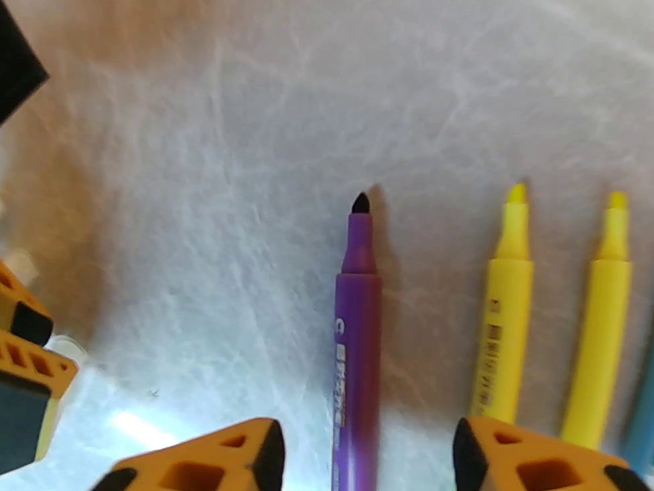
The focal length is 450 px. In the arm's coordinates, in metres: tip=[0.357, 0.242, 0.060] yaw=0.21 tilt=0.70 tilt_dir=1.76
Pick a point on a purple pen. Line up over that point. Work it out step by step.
Purple pen: at (358, 284)
Going straight down, the gripper lands at: (365, 391)
Offset right in the picture ≈ -0.002 m
Offset up in the picture ≈ 0.033 m
Picture right, in the arm's axes = (cos(yaw), sin(yaw)) = (cos(0.21), sin(0.21)) = (0.978, 0.208)
Picture up, in the arm's axes = (-sin(yaw), cos(yaw)) = (-0.208, 0.978)
Move = offset right × picture right + offset up × picture up = -0.002 × (0.978, 0.208) + 0.033 × (-0.208, 0.978) = (-0.009, 0.032) m
Goal = tip + move = (0.357, 0.242) + (-0.009, 0.032) = (0.348, 0.274) m
Distance to move = √((-0.009)² + 0.032²) = 0.033 m
Lined up before moving (within 0.02 m)? 0.033 ≥ 0.02, so no
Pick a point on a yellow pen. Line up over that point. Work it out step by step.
Yellow pen: at (608, 291)
Going straight down, the gripper lands at: (365, 391)
Offset right in the picture ≈ 0.084 m
Offset up in the picture ≈ 0.027 m
Picture right, in the arm's axes = (cos(yaw), sin(yaw)) = (cos(0.21), sin(0.21)) = (0.978, 0.208)
Picture up, in the arm's axes = (-sin(yaw), cos(yaw)) = (-0.208, 0.978)
Move = offset right × picture right + offset up × picture up = 0.084 × (0.978, 0.208) + 0.027 × (-0.208, 0.978) = (0.077, 0.044) m
Goal = tip + move = (0.357, 0.242) + (0.077, 0.044) = (0.434, 0.286) m
Distance to move = √(0.077² + 0.044²) = 0.089 m
Lined up before moving (within 0.02 m)? 0.089 ≥ 0.02, so no
